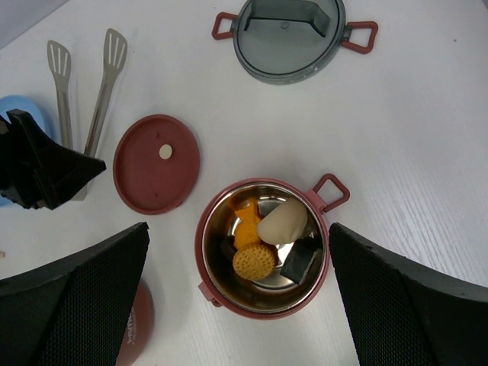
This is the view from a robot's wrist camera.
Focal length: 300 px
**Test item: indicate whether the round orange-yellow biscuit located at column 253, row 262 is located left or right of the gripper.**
Right

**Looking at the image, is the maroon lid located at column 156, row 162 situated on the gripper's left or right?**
Left

